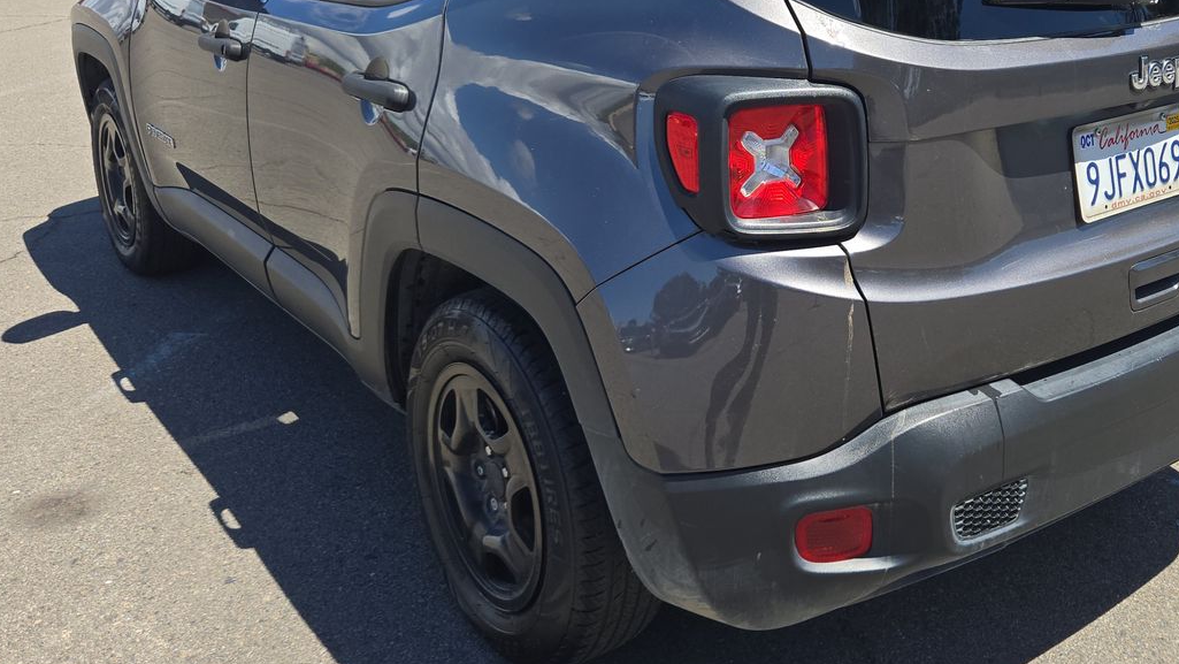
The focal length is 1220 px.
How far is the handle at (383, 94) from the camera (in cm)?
211.4
